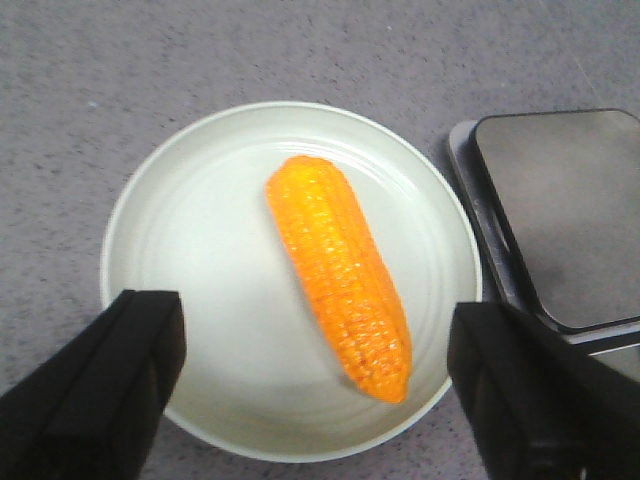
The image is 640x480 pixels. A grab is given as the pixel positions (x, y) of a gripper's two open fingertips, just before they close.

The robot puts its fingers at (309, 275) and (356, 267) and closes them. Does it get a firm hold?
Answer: No

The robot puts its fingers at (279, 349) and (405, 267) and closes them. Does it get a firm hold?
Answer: Yes

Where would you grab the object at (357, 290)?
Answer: [[282, 302], [388, 263]]

